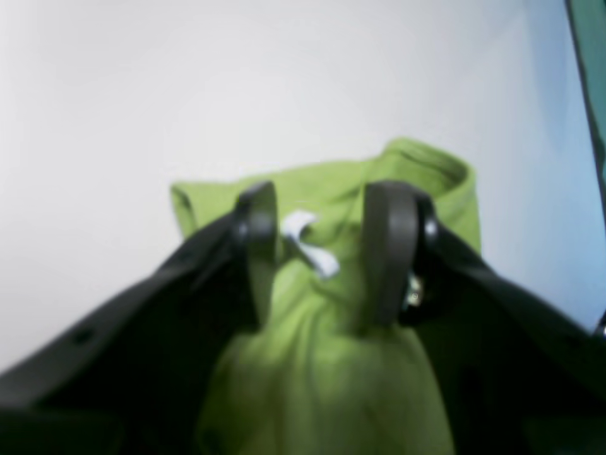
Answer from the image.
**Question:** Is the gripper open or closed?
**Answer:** The gripper is partly open, with a gap between its two dark fingers.

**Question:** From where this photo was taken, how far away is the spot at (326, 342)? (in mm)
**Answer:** Roughly 130 mm.

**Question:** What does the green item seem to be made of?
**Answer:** It seems to be made of soft fabric.

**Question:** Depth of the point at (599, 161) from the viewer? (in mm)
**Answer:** Roughly 388 mm.

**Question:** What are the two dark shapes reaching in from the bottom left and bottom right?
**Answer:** The gripper's fingers

